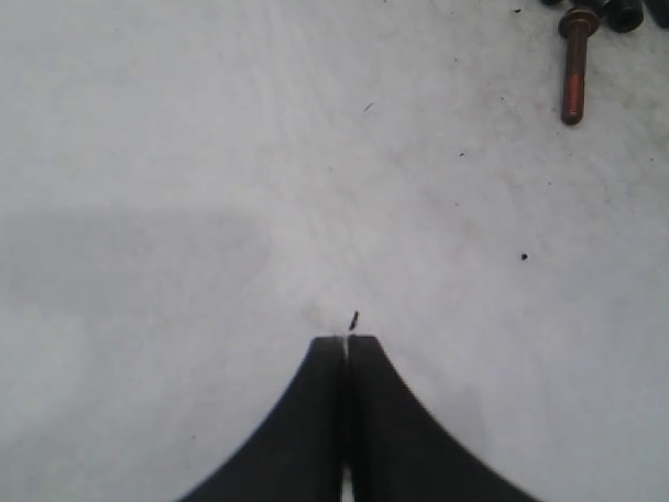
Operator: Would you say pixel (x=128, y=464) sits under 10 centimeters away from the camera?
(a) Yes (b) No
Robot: b
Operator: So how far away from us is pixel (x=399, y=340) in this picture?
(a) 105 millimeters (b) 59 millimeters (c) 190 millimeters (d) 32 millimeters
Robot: c
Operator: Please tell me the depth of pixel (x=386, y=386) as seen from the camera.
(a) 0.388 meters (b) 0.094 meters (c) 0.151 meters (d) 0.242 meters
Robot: b
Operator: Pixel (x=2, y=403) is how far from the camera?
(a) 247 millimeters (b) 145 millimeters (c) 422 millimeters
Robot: b
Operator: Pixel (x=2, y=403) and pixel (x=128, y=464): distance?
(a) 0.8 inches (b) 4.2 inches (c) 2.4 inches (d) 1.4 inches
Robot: d
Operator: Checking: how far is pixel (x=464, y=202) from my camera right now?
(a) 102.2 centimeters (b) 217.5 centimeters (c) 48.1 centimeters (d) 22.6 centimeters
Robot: d
